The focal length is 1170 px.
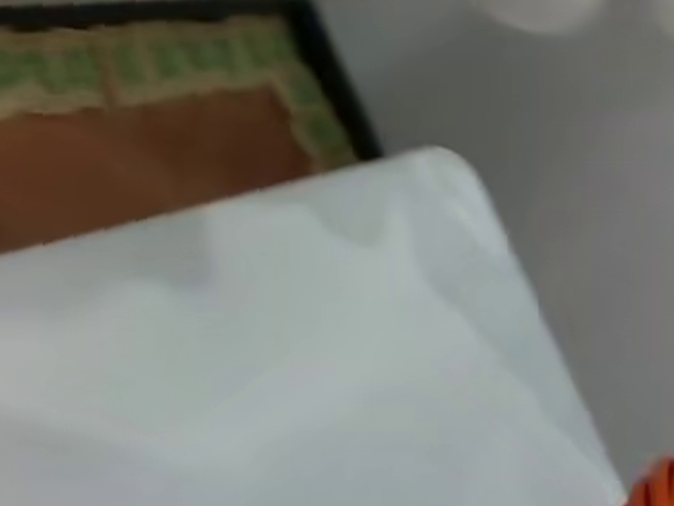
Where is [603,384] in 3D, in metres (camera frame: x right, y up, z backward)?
(0.305, -0.151, -1.348)

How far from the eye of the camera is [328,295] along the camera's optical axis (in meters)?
0.567

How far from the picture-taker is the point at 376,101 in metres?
1.649

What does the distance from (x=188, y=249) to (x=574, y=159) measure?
35.97 inches

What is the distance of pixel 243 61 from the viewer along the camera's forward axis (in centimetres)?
174.5

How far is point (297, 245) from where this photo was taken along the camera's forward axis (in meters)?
0.566

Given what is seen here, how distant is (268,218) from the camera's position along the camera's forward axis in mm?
558

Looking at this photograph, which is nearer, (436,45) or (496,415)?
(496,415)

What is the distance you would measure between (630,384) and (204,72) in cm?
74.9

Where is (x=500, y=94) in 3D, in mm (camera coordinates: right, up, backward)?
(197, 191, -1443)

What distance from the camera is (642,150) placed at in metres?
1.294

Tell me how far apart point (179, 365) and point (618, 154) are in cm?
92.4

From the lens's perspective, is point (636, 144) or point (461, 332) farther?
point (636, 144)

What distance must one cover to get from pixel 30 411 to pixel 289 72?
142.4 centimetres

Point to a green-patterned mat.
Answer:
(119,66)

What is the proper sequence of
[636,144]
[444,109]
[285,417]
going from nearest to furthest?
[285,417], [636,144], [444,109]

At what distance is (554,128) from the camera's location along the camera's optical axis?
1.375 m

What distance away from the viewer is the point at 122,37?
160.4 cm
